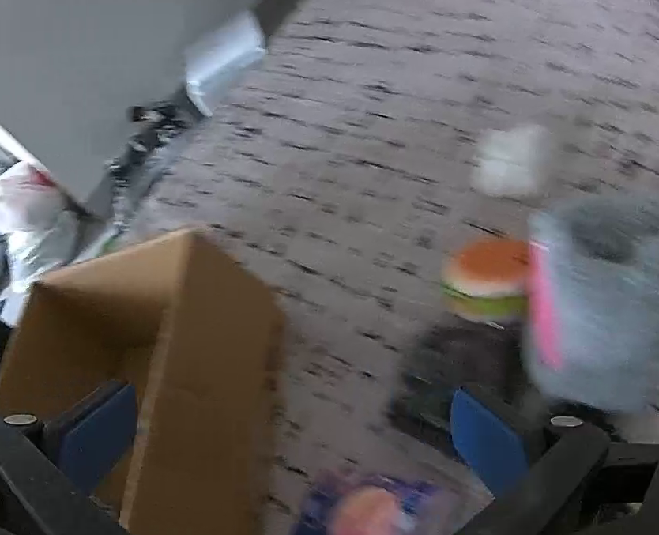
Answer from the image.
Prompt: Is the point at 212,389 at a shallower depth than the point at 6,1?
Response: Yes.

Prompt: Which one's further back, the point at 465,52 or the point at 619,288?
Response: The point at 465,52.

Prompt: I need to know if the point at 54,9 is closer than 2 m to the camera.
Response: Yes.

